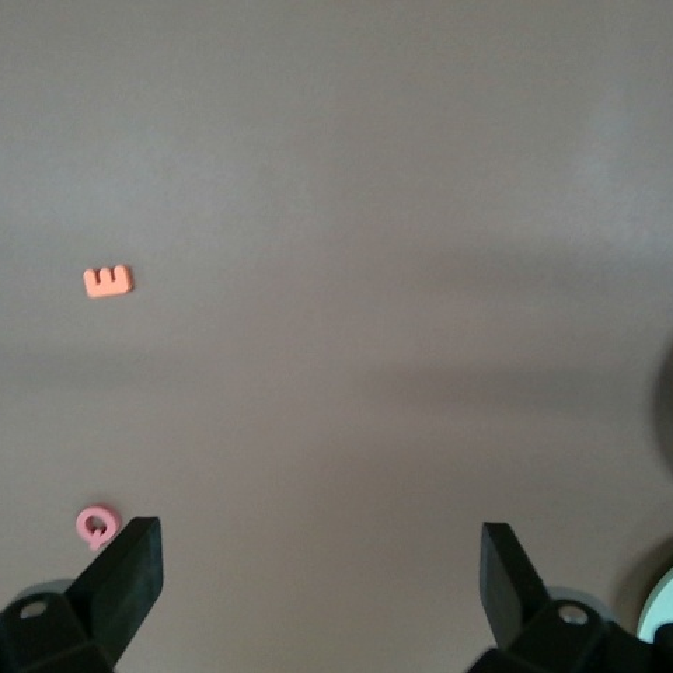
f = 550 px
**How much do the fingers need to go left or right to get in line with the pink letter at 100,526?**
Left by 8.1in.

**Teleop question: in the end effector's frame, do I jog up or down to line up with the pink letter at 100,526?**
Down.

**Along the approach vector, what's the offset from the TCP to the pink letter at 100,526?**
About 11.0in.

